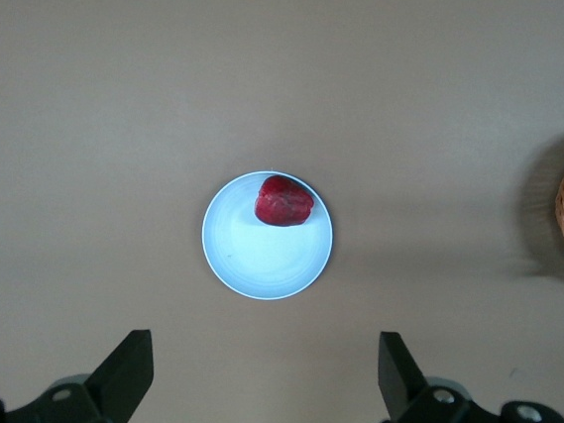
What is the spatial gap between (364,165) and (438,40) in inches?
8.58

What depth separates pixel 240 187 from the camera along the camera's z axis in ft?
1.94

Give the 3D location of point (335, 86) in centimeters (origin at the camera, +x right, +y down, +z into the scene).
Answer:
(8.2, -19.0, 58.2)

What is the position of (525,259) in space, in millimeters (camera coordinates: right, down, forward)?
(386, 75, 597)

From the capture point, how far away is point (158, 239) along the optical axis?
24.31 inches

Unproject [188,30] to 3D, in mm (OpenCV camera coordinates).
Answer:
(-141, -275, 580)

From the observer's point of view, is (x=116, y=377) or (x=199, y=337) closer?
(x=116, y=377)

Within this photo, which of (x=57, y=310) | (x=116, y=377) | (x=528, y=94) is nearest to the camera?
(x=116, y=377)

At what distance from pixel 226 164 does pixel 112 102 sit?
0.20 meters

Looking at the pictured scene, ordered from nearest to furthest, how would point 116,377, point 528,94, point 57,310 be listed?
point 116,377, point 528,94, point 57,310

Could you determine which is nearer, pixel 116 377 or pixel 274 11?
pixel 116 377

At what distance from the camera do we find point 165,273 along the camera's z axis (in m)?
0.62

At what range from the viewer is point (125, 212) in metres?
0.61

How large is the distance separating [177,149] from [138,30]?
188mm

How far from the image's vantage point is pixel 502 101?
575 millimetres

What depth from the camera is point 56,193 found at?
615 millimetres

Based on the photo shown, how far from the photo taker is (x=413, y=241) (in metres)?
0.60

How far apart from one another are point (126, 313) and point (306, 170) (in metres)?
0.38

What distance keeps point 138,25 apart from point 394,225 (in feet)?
1.64

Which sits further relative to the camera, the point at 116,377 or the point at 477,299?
the point at 477,299

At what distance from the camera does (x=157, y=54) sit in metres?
0.59

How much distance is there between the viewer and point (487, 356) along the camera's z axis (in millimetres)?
615

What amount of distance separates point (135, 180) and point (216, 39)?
25.2 centimetres
